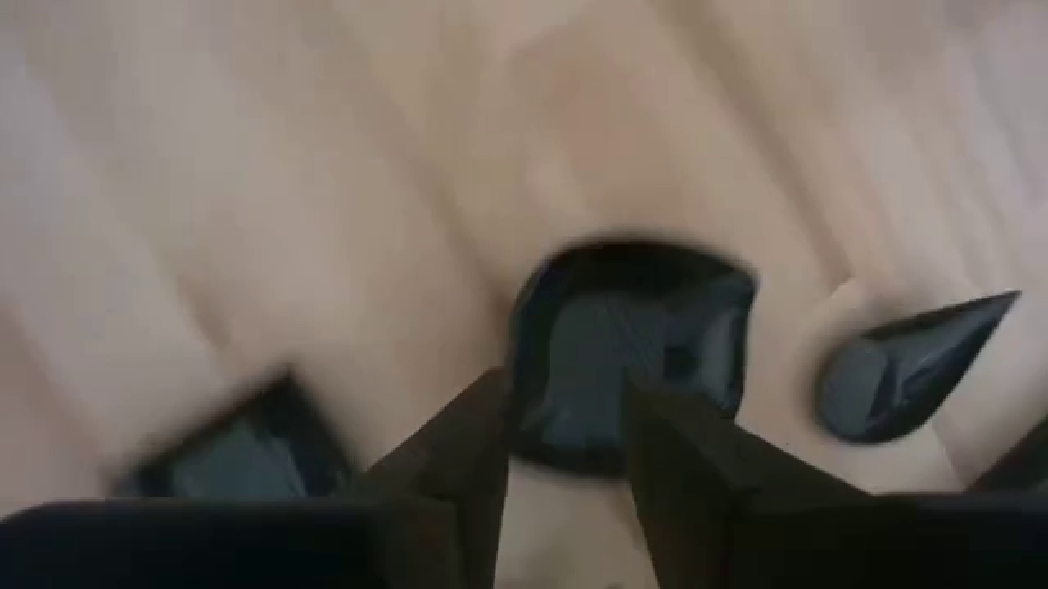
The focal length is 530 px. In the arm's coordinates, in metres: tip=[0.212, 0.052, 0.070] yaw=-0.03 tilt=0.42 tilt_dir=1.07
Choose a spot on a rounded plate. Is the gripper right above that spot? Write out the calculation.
Rounded plate: pixel (631, 354)
Spot straight below the gripper: (499, 353)
Offset right in the picture ~ 0.041 m
Offset up in the picture ~ 0.000 m
Picture right, in the arm's axes = (cos(yaw), sin(yaw)) = (cos(-0.03), sin(-0.03)) = (1.000, -0.030)
Picture up, in the arm's axes = (-sin(yaw), cos(yaw)) = (0.030, 1.000)
Move = offset right * picture right + offset up * picture up = 0.041 * (1.000, -0.030) + 0.000 * (0.030, 1.000) = (0.041, -0.001) m
New position = tip + move = (0.212, 0.052) + (0.041, -0.001) = (0.253, 0.051) m
Distance to move = sqrt(0.041**2 + (-0.001)**2) = 0.041 m
Lined up (within 0.02 m)? 0.041 >= 0.02, so no
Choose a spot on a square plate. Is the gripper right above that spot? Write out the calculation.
Square plate: pixel (246, 450)
Spot straight below the gripper: (499, 353)
Offset right in the picture ~ -0.083 m
Offset up in the picture ~ -0.029 m
Picture right, in the arm's axes = (cos(yaw), sin(yaw)) = (cos(-0.03), sin(-0.03)) = (1.000, -0.030)
Picture up, in the arm's axes = (-sin(yaw), cos(yaw)) = (0.030, 1.000)
Move = offset right * picture right + offset up * picture up = -0.083 * (1.000, -0.030) + (-0.029) * (0.030, 1.000) = (-0.084, -0.027) m
New position = tip + move = (0.212, 0.052) + (-0.084, -0.027) = (0.128, 0.025) m
Distance to move = sqrt((-0.084)**2 + (-0.027)**2) = 0.088 m
Lined up (within 0.02 m)? 0.088 >= 0.02, so no
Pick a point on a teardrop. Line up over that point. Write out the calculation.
Teardrop: pixel (909, 368)
Spot straight below the gripper: (499, 353)
Offset right in the picture ~ 0.173 m
Offset up in the picture ~ -0.010 m
Picture right, in the arm's axes = (cos(yaw), sin(yaw)) = (cos(-0.03), sin(-0.03)) = (1.000, -0.030)
Picture up, in the arm's axes = (-sin(yaw), cos(yaw)) = (0.030, 1.000)
Move = offset right * picture right + offset up * picture up = 0.173 * (1.000, -0.030) + (-0.010) * (0.030, 1.000) = (0.173, -0.015) m
New position = tip + move = (0.212, 0.052) + (0.173, -0.015) = (0.385, 0.037) m
Distance to move = sqrt(0.173**2 + (-0.015)**2) = 0.174 m
Lined up to begin with (within 0.02 m)? 0.174 >= 0.02, so no
